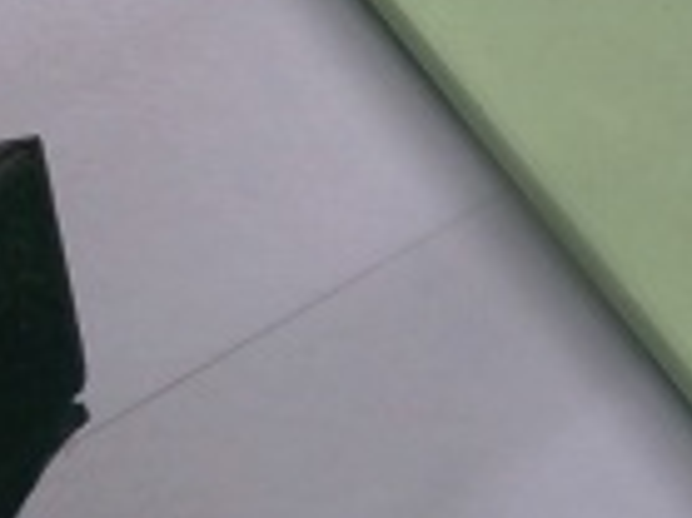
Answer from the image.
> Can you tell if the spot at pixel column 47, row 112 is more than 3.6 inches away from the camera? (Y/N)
Y
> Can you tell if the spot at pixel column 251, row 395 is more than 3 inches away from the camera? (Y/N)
Y
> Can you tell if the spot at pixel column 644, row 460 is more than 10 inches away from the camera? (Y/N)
N
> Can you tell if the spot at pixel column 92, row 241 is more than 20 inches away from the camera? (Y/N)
N
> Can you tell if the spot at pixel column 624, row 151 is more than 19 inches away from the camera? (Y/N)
N
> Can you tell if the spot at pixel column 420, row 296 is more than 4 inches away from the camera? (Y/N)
Y
